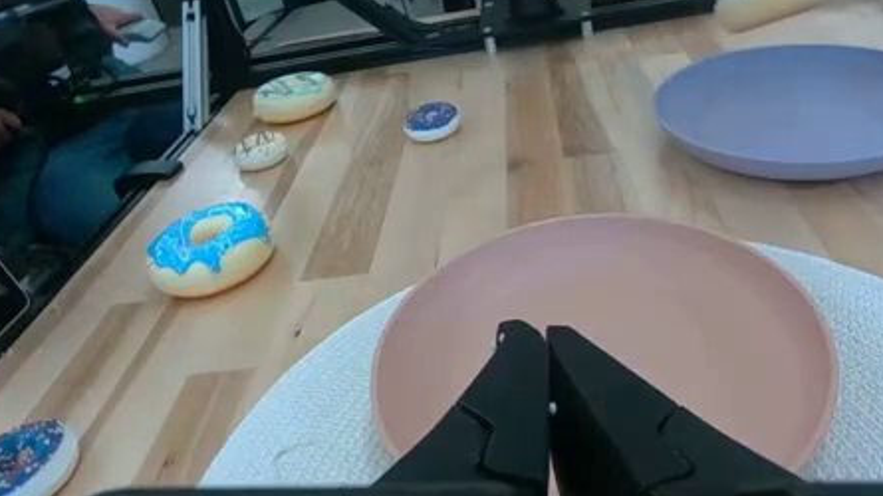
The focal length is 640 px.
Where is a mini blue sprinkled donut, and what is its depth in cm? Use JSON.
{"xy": [213, 247], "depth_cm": 40.6}
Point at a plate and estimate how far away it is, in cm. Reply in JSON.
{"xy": [782, 112], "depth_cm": 47.4}
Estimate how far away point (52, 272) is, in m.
0.459
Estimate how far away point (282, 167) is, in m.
0.555
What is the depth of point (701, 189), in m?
0.414
